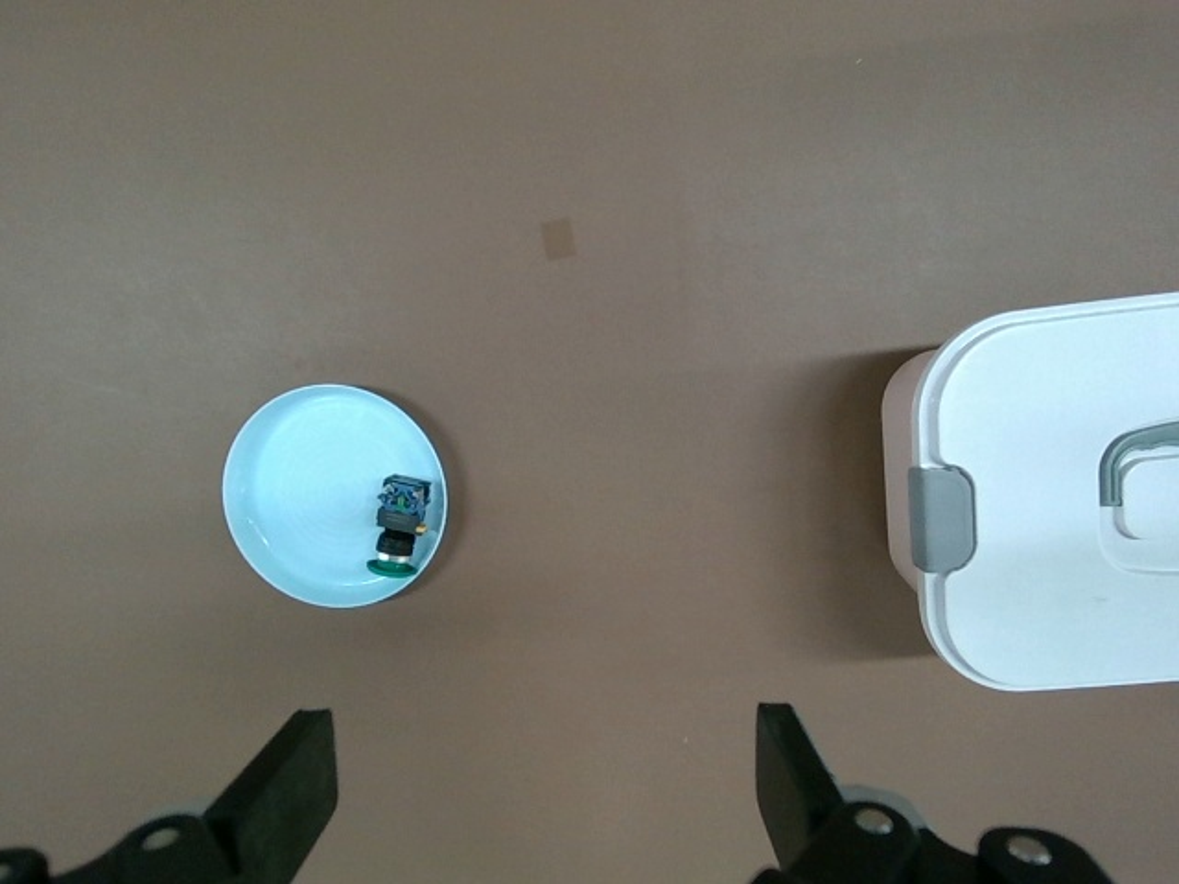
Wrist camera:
Relative to the camera, what is the 3D location of the switch? Give three values in m along the axes x right, y down, z forward.
(-0.155, 0.065, 0.574)

